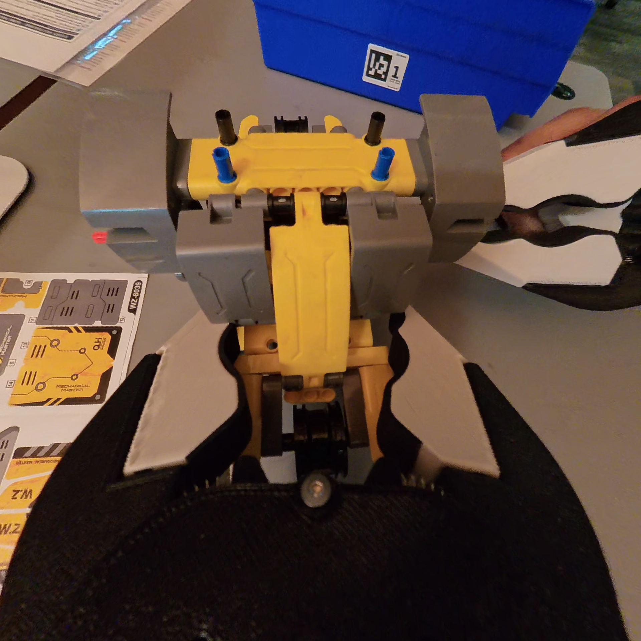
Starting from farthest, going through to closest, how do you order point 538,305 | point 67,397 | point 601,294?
point 538,305
point 67,397
point 601,294

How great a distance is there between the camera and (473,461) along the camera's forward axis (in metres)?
0.06

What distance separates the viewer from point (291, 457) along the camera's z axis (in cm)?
16.4

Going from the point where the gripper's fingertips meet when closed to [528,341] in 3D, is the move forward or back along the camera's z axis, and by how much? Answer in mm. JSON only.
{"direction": "forward", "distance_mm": 52}

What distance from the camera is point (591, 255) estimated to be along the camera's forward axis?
0.13m

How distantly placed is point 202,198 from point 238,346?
0.05 meters

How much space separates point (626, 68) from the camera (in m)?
1.79

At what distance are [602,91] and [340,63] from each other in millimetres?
337

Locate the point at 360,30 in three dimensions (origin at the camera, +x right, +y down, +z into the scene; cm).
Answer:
(3.6, -26.4, 24.5)

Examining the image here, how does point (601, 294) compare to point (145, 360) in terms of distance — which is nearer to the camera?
point (145, 360)

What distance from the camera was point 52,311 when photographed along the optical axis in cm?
18.5

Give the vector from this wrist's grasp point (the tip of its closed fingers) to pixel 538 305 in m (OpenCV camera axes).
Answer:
(0.176, 0.002, 0.064)

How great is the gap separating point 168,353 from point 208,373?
1.8 centimetres

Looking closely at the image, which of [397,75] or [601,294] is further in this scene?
[397,75]

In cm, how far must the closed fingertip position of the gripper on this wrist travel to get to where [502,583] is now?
12.7

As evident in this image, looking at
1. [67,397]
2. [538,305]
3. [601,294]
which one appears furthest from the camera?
[538,305]

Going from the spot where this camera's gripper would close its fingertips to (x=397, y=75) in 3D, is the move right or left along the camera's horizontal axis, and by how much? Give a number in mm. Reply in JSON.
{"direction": "right", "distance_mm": 77}

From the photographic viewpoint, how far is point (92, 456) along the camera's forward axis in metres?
0.06

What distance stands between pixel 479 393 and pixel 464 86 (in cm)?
31.6

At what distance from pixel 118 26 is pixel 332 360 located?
474mm

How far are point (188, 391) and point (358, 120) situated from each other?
31.8 centimetres

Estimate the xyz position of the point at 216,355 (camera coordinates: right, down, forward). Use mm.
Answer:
(-34, 12, 90)

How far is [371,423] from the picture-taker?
0.10 m

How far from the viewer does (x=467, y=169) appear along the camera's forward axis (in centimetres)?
8.4

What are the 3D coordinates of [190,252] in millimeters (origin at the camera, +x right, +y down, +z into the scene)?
(-34, -18, 70)

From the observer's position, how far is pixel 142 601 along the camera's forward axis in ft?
0.13

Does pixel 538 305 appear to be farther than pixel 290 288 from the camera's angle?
Yes
